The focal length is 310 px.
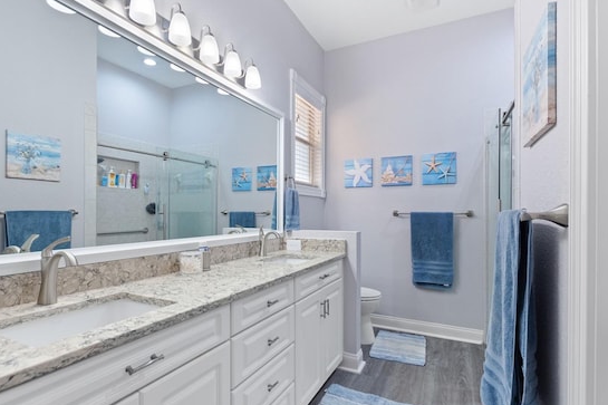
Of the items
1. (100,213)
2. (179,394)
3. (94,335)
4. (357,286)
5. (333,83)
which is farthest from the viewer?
(333,83)

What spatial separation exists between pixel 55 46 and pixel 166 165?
68 cm

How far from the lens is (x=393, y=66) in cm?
314

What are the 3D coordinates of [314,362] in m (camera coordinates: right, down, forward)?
(0.06, 0.92, 1.79)

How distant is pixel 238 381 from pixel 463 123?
9.01 ft

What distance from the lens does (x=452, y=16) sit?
284 cm

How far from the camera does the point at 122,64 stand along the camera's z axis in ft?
4.70

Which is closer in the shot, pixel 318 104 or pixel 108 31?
pixel 108 31

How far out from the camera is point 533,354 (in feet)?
2.63

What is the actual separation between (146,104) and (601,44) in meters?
1.66

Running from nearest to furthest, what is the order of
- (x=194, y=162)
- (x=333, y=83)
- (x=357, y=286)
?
(x=194, y=162)
(x=357, y=286)
(x=333, y=83)

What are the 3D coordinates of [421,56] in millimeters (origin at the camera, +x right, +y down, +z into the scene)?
(1106, -1379, 3039)

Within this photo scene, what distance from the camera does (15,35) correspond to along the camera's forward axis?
1069mm

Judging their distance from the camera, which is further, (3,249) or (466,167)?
(466,167)

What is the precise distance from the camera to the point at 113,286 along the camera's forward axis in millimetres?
1246

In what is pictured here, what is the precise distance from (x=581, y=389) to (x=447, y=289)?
245cm

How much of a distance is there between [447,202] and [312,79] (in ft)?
5.72

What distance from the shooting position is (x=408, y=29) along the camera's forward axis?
10.00 feet

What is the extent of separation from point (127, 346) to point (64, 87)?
103 cm

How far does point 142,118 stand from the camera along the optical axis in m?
1.56

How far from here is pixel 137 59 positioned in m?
1.49

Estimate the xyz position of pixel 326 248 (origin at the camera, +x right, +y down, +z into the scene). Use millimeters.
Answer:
(167, 348, 2373)

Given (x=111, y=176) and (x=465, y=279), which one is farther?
(x=465, y=279)
